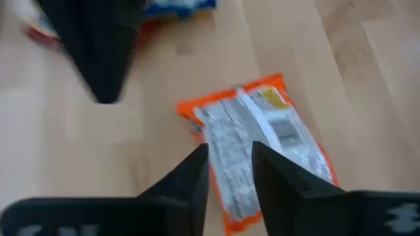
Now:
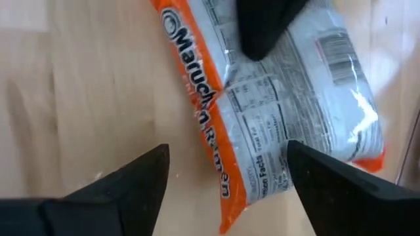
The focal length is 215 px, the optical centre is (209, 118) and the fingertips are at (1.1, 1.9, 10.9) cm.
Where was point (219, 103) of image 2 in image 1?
[213, 164]
